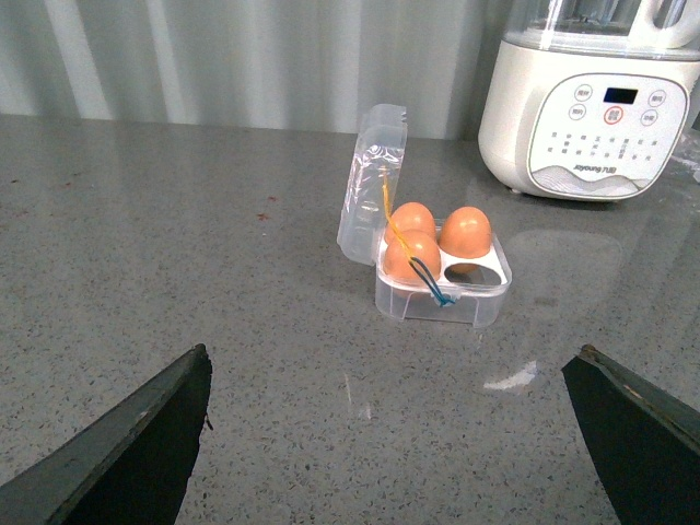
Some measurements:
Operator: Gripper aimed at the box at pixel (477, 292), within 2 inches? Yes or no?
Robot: no
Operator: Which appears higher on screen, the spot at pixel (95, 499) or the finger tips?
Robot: the finger tips
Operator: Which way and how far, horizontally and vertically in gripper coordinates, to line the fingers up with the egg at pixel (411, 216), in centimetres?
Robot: right: 4.0 centimetres, down: 6.6 centimetres
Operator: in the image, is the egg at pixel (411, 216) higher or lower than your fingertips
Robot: higher
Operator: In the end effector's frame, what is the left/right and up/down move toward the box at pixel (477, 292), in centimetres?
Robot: right: 8.0 centimetres, down: 9.6 centimetres
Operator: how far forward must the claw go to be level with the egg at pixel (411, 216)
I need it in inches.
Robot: approx. 9.4 inches
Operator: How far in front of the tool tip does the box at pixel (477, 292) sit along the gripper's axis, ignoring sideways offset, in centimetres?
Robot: approx. 17.6 centimetres
